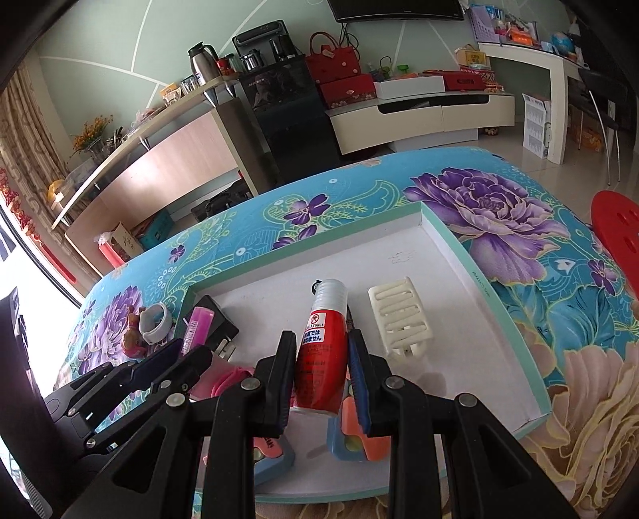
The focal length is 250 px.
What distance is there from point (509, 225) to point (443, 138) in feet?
4.452

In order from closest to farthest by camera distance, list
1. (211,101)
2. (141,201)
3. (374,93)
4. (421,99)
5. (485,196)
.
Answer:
(485,196)
(211,101)
(421,99)
(374,93)
(141,201)

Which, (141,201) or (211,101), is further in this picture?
(141,201)

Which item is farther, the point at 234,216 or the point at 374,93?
the point at 374,93

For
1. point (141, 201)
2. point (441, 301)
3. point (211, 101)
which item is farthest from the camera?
point (141, 201)

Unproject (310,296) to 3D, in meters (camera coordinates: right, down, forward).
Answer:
(-0.007, 0.021, 0.240)

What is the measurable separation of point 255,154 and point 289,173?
21.4 centimetres

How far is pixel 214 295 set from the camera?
11.25 inches

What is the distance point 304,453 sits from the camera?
0.143 metres

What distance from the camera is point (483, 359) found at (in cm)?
14.3

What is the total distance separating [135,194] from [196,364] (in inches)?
68.13

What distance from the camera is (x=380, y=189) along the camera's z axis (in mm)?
314

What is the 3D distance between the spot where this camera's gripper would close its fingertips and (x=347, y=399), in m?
0.050

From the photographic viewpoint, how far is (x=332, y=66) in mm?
984

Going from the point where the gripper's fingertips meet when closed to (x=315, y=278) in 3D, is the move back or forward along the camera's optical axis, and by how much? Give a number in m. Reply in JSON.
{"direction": "forward", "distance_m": 0.123}

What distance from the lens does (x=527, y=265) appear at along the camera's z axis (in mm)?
171

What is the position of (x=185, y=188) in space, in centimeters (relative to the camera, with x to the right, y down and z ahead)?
(-85.5, -55.7, 134.0)

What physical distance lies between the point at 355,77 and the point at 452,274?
1368 millimetres

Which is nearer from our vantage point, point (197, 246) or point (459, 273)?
point (459, 273)

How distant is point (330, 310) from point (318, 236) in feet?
0.470

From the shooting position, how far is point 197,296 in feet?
0.923

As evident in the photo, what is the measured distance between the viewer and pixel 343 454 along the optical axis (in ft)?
0.395

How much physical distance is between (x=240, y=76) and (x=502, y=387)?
1.288 meters

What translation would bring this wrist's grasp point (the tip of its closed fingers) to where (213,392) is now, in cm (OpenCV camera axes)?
(-8.5, 5.8, 3.8)

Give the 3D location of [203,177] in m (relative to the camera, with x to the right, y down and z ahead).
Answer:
(-0.715, -0.606, 1.313)

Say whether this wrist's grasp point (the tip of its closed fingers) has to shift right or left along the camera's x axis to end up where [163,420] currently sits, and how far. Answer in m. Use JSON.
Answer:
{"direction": "left", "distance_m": 0.049}

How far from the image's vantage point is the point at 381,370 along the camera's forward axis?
8.7cm
